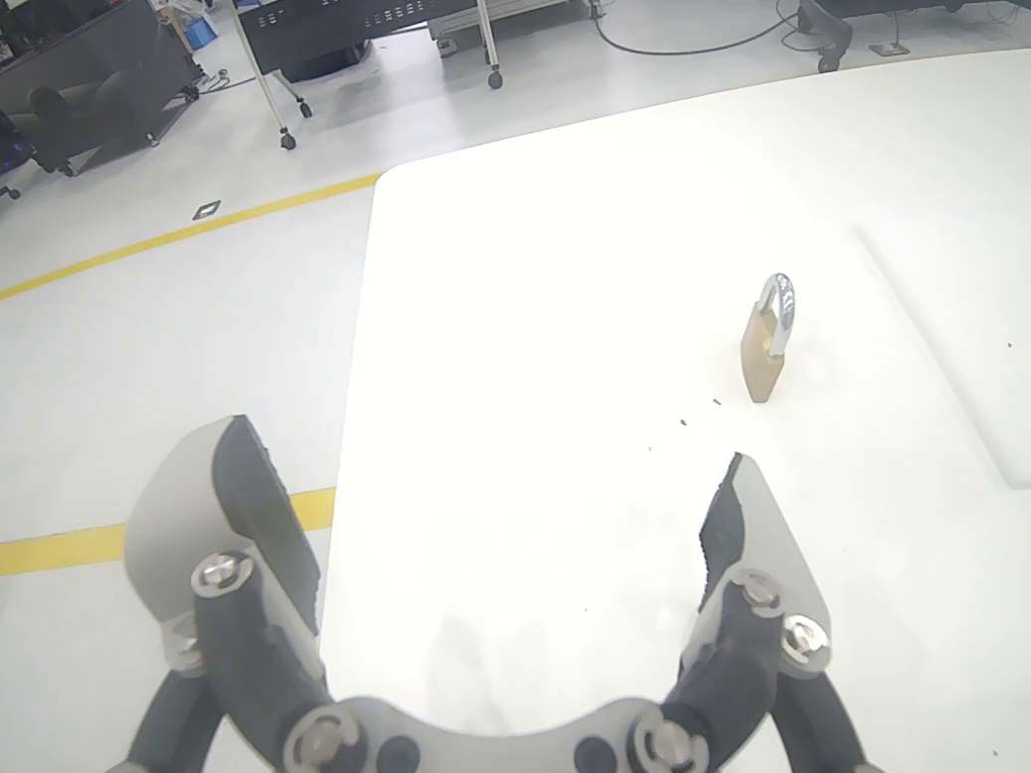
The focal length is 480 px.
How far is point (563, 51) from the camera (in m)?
2.32
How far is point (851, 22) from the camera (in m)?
1.92
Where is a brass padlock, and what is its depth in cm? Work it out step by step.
Position in the image: (768, 332)
Endpoints: (751, 398), (781, 273)
Span in the image = sqrt((781 - 751)^2 + (398 - 273)^2) = 129 px
True span: about 6.7 cm
Depth = focal length * true span / span in the image = 480 * 6.7 / 129 = 24.9 cm
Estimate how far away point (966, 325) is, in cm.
25.7
